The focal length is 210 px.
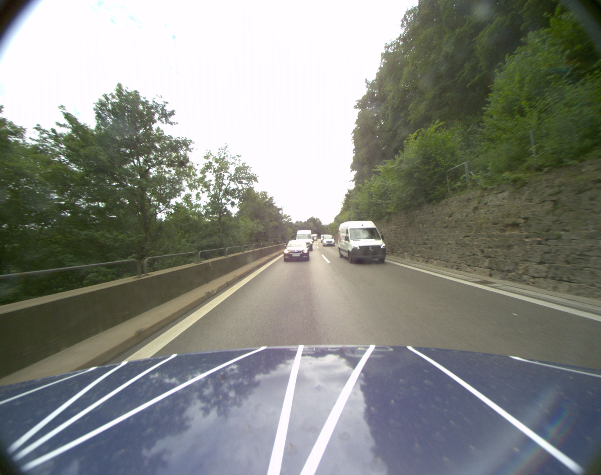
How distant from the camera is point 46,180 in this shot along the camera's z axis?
725 centimetres

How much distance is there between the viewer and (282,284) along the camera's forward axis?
25.5 feet

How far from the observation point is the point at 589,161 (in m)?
5.07

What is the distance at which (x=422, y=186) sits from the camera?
11430mm

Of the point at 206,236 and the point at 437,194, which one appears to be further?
the point at 206,236

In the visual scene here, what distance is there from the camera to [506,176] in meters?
7.08

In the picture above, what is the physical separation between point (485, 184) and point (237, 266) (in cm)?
1093

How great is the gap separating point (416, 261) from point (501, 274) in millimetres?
5021

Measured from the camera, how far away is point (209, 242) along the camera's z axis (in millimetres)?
19464

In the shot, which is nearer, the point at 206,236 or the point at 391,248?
the point at 391,248

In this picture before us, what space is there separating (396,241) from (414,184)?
3.98 m

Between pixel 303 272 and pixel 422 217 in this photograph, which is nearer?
pixel 303 272

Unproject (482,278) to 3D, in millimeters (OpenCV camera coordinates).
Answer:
(6091, 1292, 7125)

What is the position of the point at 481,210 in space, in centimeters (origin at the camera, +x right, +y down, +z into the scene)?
(668, -110, 786)

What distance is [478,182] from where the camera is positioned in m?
8.65

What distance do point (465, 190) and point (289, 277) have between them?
8637 millimetres

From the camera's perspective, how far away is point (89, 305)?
3247mm

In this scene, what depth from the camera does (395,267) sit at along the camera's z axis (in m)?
10.9

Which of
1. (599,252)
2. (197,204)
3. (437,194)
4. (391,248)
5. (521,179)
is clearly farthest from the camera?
(197,204)

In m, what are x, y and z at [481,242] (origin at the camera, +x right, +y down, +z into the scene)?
(6.38, 0.09, 7.48)

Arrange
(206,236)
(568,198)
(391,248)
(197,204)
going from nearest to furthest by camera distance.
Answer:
(568,198) → (391,248) → (206,236) → (197,204)

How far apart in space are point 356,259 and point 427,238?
4.83 metres

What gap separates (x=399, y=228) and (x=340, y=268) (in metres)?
6.41
